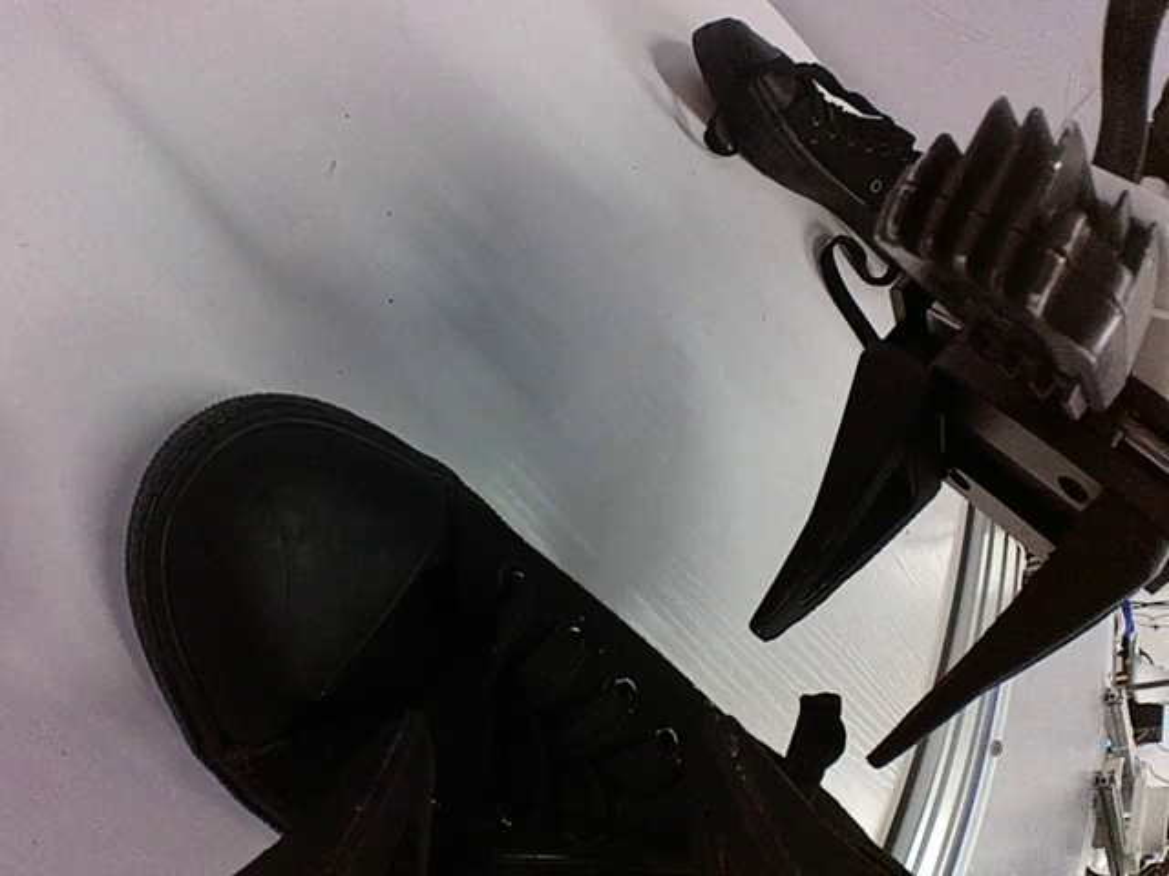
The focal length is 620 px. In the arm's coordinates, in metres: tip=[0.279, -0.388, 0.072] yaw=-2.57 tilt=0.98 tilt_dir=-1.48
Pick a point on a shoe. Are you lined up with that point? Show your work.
Shoe: pixel (810, 132)
Where the gripper would land if it went straight down: (509, 729)
Error right in the image ~ 0.167 m
Error up in the image ~ 0.269 m
Image right, in the arm's axes = (cos(yaw), sin(yaw)) = (cos(-2.57), sin(-2.57)) = (-0.841, -0.541)
Image up, in the arm's axes = (-sin(yaw), cos(yaw)) = (0.541, -0.841)
Move = error right * image right + error up * image up = 0.167 * (-0.841, -0.541) + 0.269 * (0.541, -0.841) = (0.005, -0.317) m
Goal = tip + move = (0.279, -0.388) + (0.005, -0.317) = (0.284, -0.705) m
Length of the move = sqrt(0.005**2 + (-0.317)**2) = 0.317 m
Lined up (within 0.02 m)? 0.317 >= 0.02, so no
